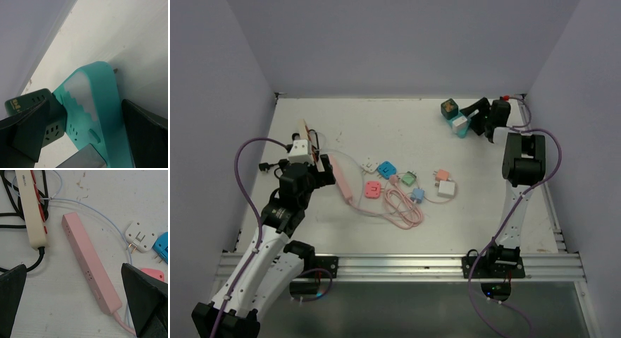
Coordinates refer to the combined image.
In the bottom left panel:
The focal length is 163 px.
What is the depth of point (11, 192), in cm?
36.6
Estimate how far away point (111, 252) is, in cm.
34.6
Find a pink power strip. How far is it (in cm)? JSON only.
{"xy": [85, 257], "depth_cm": 29.1}
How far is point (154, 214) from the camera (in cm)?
38.9
